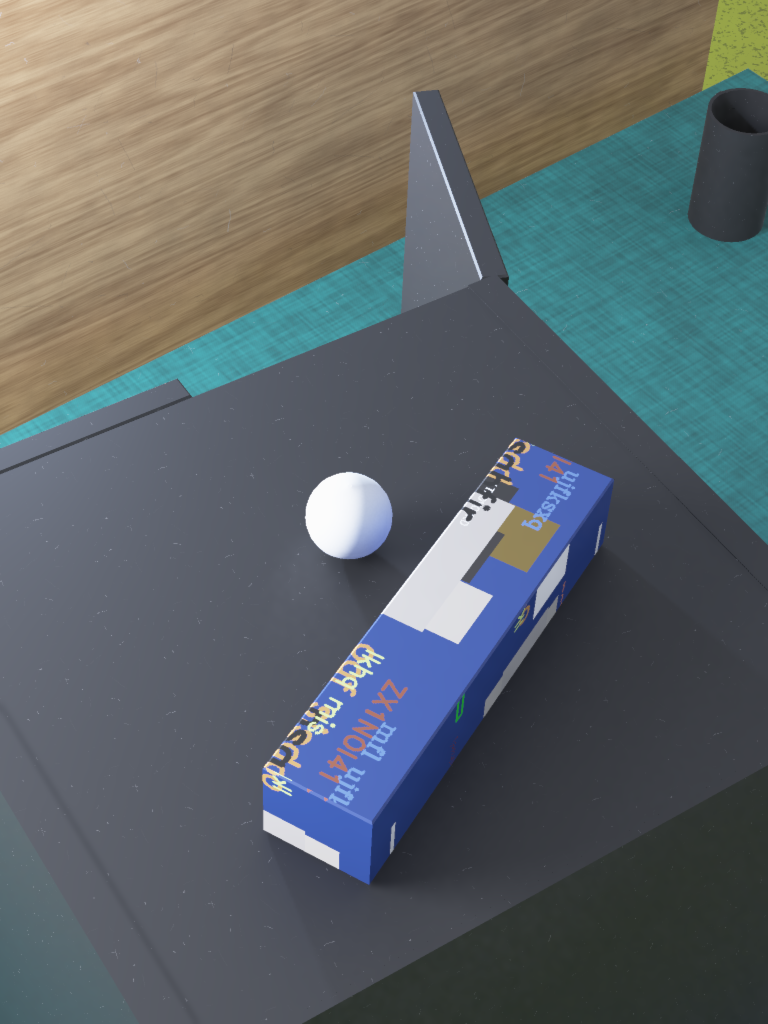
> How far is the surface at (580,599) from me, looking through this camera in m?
~0.793 m
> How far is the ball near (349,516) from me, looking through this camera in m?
~0.778 m
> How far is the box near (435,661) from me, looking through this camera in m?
~0.718 m
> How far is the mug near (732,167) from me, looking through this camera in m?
~1.653 m
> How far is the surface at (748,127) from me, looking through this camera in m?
~1.696 m
